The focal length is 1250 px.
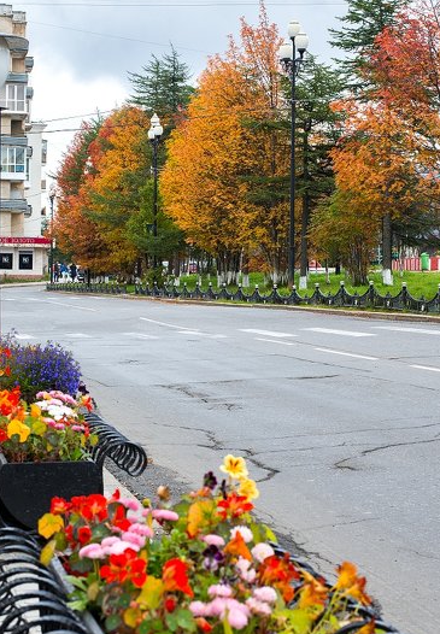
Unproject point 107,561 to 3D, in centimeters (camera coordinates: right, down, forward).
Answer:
(-33, 71, 362)

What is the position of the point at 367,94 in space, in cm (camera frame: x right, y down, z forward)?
(548, -827, 4690)

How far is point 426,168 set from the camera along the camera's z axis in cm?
3896

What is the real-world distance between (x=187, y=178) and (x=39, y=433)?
5710cm

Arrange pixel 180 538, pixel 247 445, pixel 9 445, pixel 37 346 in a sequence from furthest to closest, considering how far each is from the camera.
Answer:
pixel 247 445
pixel 37 346
pixel 9 445
pixel 180 538

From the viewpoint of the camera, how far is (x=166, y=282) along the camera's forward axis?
257 feet

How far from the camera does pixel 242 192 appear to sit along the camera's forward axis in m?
60.8

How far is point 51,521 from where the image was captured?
3.89m

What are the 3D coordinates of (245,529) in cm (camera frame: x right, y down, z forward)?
(7, 60, 350)

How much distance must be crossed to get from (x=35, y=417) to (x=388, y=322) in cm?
2650

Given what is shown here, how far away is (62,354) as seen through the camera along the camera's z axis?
9.56m

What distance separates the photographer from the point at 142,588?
10.3 ft

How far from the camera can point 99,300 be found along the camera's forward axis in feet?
186

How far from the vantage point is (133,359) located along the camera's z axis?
70.9 ft

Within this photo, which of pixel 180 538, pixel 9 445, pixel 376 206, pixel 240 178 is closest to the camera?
pixel 180 538

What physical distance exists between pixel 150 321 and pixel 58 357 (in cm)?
2503

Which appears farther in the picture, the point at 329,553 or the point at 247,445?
the point at 247,445

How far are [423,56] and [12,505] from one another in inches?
1323

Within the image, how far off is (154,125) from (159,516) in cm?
5800

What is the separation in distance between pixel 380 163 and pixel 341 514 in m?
31.9

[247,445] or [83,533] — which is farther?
[247,445]

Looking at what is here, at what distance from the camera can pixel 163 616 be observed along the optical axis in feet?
10.2

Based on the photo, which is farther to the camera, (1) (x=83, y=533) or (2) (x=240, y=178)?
(2) (x=240, y=178)
